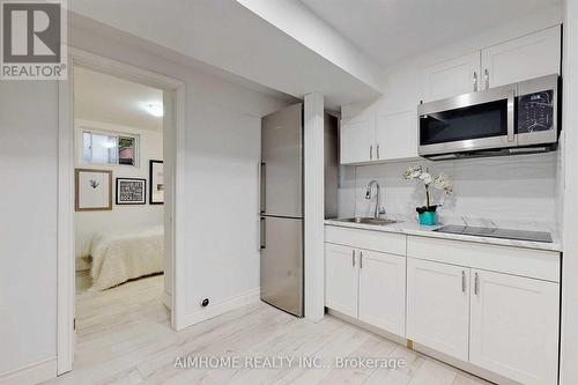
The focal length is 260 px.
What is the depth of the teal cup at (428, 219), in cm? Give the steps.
Edges: (418, 218), (437, 218)
True size ≈ 16.4 cm
Apparent size = 437 − 418 = 19 px
Depth = focal length × true size ÷ apparent size = 260 × 16.4 ÷ 19 = 224.4 cm
